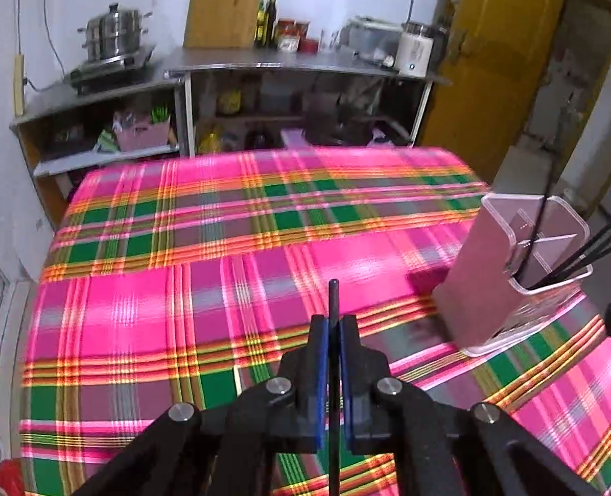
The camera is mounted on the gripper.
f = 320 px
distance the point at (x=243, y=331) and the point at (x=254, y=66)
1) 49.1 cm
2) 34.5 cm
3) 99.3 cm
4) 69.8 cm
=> 3)
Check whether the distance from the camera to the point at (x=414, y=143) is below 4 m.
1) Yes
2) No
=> 1)
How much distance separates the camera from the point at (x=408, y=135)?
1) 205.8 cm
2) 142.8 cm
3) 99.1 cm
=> 2)
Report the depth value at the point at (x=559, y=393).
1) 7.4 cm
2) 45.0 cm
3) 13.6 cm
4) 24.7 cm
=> 4)
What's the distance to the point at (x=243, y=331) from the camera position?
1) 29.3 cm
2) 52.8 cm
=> 1)
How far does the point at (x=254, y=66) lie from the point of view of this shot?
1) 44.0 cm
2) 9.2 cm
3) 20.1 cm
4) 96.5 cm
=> 4)
